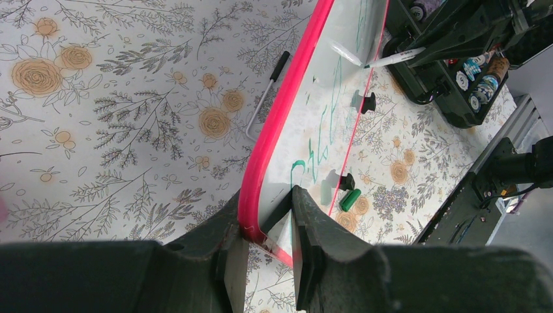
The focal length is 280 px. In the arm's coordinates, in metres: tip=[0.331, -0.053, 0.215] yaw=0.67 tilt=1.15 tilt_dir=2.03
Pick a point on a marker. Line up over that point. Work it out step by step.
Marker: pixel (407, 55)
Spot straight below the gripper: (273, 194)
Error right in the picture ≈ 0.205 m
Error up in the picture ≈ 0.182 m
Picture right, in the arm's axes = (cos(yaw), sin(yaw)) = (cos(0.67), sin(0.67)) = (0.784, 0.621)
Picture up, in the arm's axes = (-sin(yaw), cos(yaw)) = (-0.621, 0.784)
Move = error right * picture right + error up * picture up = 0.205 * (0.784, 0.621) + 0.182 * (-0.621, 0.784) = (0.048, 0.270) m
Target = tip + move = (0.331, -0.053) + (0.048, 0.270) = (0.379, 0.217) m
Distance to move = sqrt(0.048^2 + 0.270^2) = 0.274 m
Lined up to begin with (within 0.02 m)? 0.274 >= 0.02, so no
